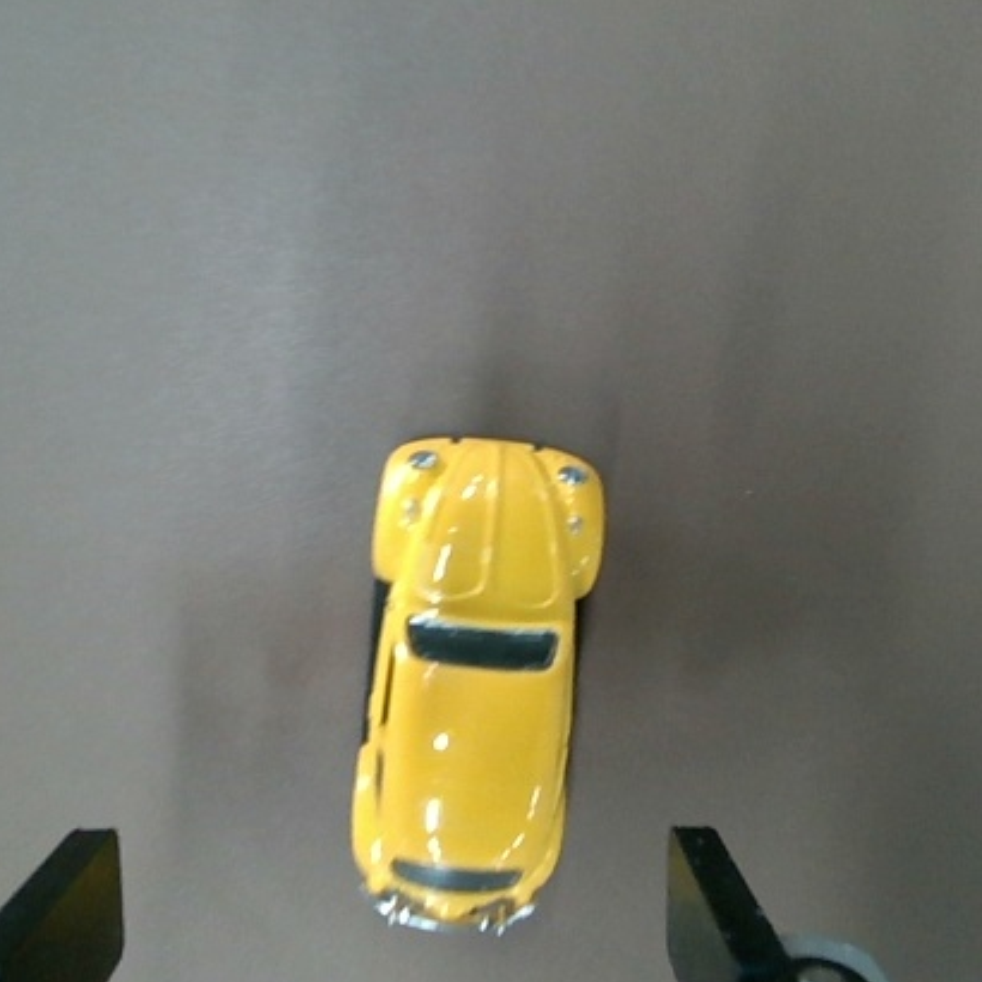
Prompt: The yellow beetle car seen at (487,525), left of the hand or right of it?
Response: right

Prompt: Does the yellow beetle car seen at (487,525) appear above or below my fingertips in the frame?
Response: above

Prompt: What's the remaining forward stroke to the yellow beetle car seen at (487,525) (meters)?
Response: roughly 0.024 m

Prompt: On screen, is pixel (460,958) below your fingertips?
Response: yes

